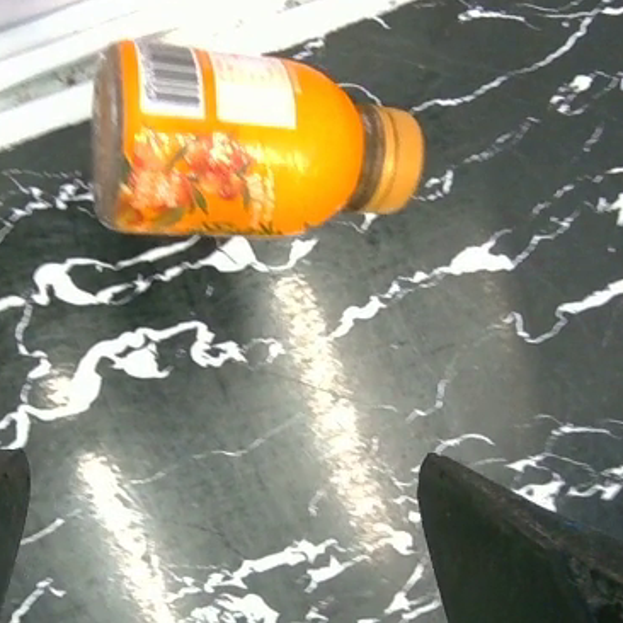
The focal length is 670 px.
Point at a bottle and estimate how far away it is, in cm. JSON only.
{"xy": [211, 142], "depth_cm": 21.2}
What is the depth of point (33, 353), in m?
0.29
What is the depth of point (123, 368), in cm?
29.7
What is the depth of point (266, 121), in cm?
21.5
